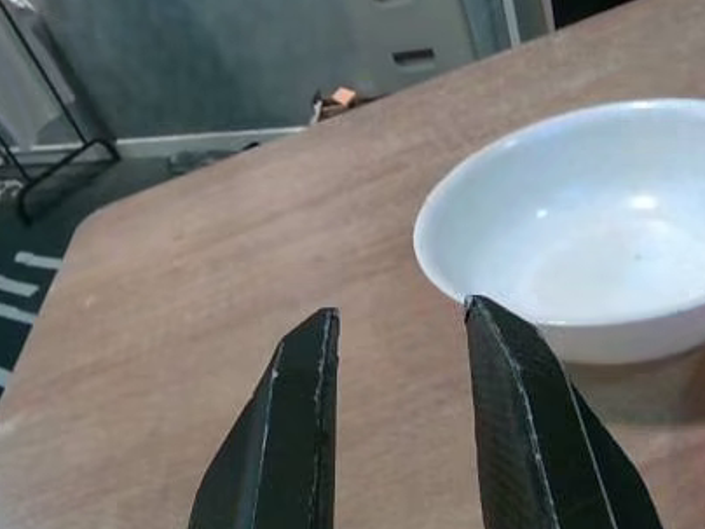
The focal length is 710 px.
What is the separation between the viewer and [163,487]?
0.319m

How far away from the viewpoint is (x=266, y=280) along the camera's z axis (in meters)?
0.431

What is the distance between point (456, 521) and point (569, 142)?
19.2 cm

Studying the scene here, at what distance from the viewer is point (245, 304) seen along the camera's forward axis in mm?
417

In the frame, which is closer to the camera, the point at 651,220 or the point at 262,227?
the point at 651,220

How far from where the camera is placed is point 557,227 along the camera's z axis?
13.29 inches

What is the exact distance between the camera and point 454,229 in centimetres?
32.7

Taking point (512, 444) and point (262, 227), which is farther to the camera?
point (262, 227)

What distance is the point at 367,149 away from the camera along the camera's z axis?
1.755 ft

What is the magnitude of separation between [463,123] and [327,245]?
5.99 inches

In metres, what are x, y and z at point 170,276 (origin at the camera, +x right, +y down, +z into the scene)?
(-0.125, 0.008, 0.481)

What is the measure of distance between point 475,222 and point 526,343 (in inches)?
9.81

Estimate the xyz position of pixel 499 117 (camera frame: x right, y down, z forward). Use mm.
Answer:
(104, -105, 497)

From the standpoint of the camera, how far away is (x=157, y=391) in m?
0.379

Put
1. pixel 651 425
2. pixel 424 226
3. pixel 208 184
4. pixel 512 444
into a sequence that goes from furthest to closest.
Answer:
1. pixel 208 184
2. pixel 424 226
3. pixel 651 425
4. pixel 512 444

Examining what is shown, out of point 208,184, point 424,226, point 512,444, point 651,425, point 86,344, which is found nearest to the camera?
point 512,444

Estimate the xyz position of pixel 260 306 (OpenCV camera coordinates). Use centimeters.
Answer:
(-5.3, 2.3, 40.9)

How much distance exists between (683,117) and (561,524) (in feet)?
0.974

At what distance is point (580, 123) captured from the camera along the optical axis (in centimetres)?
34.5

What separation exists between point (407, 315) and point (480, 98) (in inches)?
9.86

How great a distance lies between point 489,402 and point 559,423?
0.014 meters

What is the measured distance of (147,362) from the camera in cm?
40.6
